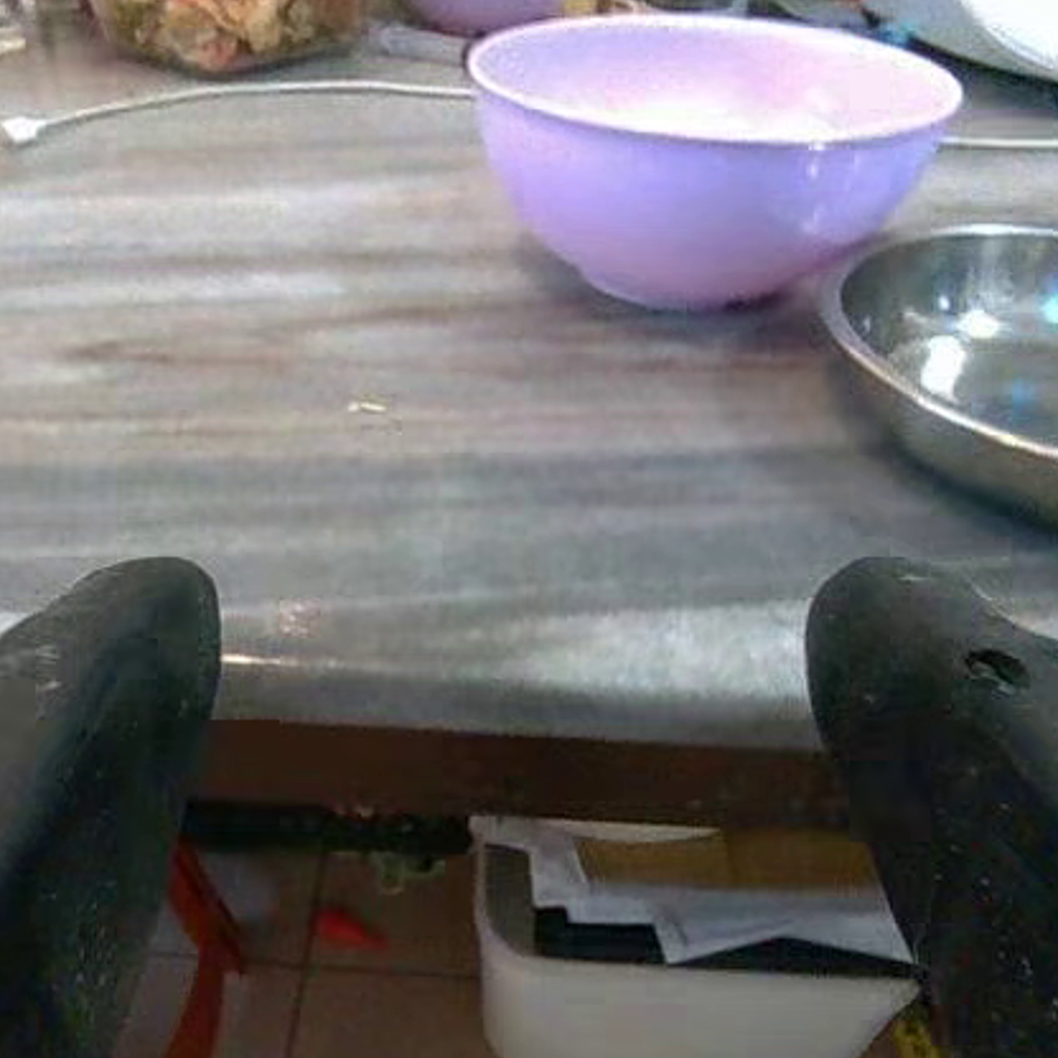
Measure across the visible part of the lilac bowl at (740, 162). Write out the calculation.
True span: about 11.4 cm
Edge pixels: (492, 162), (927, 162)
Span in the image = 927 - 492 = 435 px
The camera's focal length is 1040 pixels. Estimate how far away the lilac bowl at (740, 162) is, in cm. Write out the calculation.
Depth = focal length * true span / span in the image = 1040 * 11.4 / 435 = 27.3 cm
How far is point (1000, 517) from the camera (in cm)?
22.8
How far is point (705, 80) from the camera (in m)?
0.35
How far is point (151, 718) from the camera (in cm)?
8.2
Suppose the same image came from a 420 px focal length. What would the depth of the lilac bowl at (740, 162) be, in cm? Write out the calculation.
Depth = focal length * true span / span in the image = 420 * 11.4 / 435 = 11.0 cm
